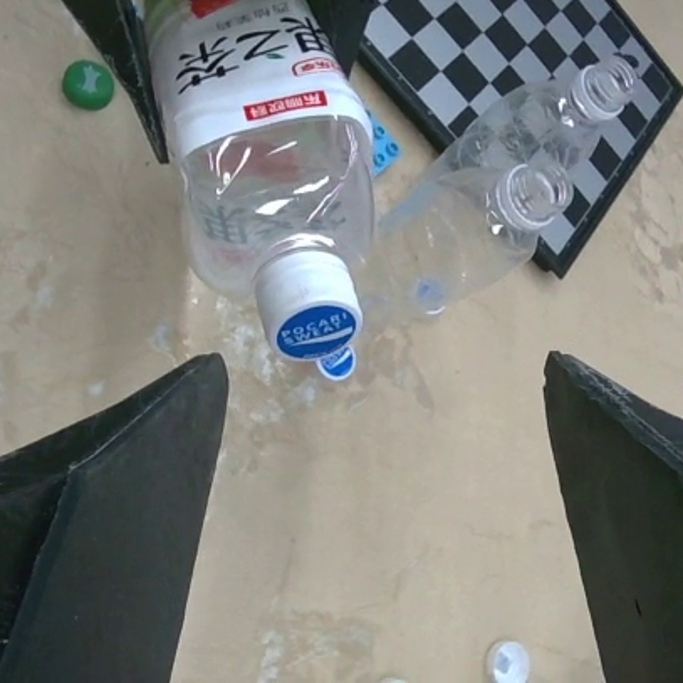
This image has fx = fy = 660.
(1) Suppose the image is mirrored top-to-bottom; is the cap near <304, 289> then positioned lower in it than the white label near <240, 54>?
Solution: No.
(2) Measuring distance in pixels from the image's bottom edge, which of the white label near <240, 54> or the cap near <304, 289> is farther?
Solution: The white label.
